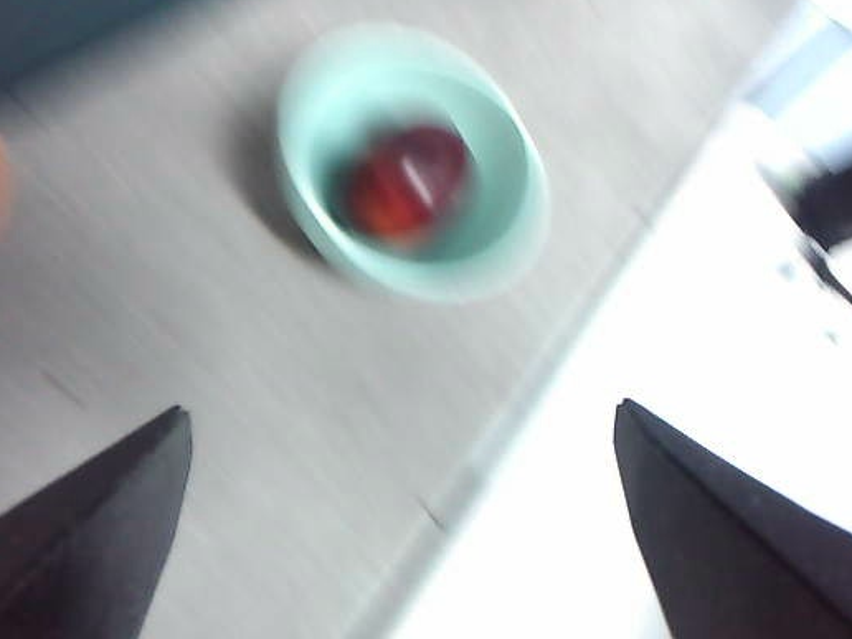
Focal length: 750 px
Query: Current distance from fingertips to the bowl at (365, 81)?
Result: Around 25.5cm.
